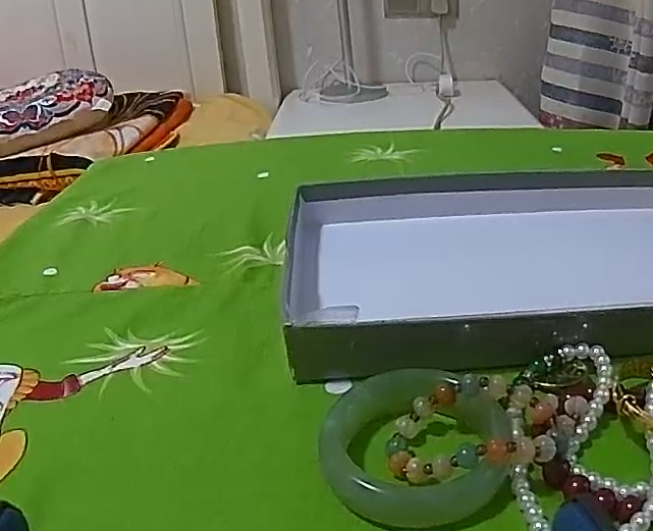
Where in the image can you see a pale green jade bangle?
(401,501)

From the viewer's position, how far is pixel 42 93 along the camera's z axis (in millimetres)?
1129

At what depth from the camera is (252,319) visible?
352 millimetres

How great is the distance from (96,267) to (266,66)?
1.117 meters

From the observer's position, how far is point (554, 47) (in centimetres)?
114.5

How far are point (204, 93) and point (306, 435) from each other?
133.3cm

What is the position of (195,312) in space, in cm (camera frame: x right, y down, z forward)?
(-7.7, 2.7, 36.2)

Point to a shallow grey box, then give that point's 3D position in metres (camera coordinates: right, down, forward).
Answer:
(539,349), at (0.102, 0.038, 0.288)

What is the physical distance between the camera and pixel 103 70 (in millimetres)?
1453

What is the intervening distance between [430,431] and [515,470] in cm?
4.5

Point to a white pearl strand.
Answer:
(595, 405)

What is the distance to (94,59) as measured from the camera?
1.438 metres

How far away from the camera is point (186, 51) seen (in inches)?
56.20

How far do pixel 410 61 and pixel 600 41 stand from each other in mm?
506

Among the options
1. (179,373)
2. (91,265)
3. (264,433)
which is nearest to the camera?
(264,433)

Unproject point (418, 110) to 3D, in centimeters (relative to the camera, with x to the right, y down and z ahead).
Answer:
(18.5, -31.3, 123.4)

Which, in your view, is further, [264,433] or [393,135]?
[393,135]

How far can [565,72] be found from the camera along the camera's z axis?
113.2 centimetres

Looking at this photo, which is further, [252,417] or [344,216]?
[344,216]

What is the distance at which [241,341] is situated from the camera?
33.3 cm
